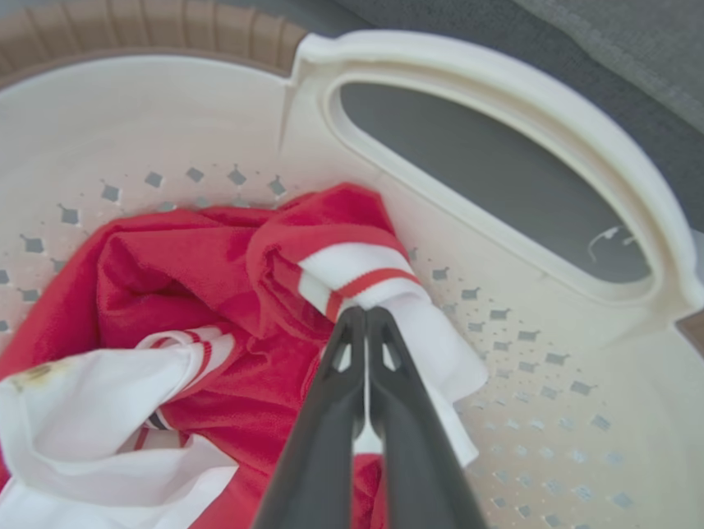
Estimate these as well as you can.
Need to know how much deeper the surface at 113,392 is than the surface at 12,147.

The surface at 113,392 sits 1.3 inches further back.

For the surface at 52,461 and the handle @ 505,84, which is farther from the camera?

That's the surface at 52,461.

So how far away from us is the surface at 701,454 in this picture?

3.9 inches.

